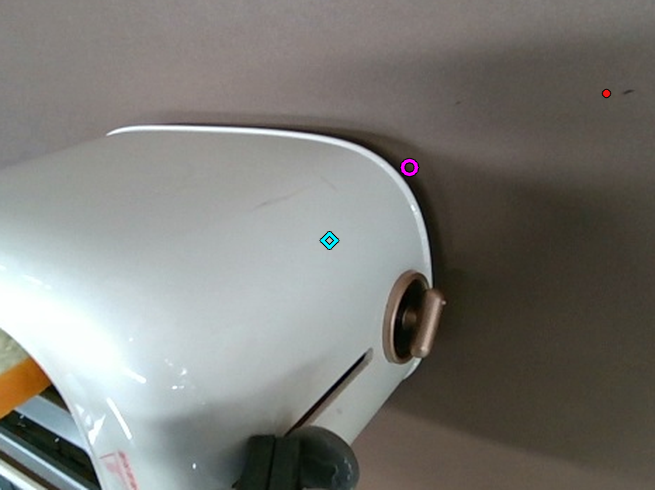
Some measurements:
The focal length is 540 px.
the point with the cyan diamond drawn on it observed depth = 19 cm
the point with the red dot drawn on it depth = 20 cm
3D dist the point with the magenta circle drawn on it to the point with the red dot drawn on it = 8 cm
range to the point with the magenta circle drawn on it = 25 cm
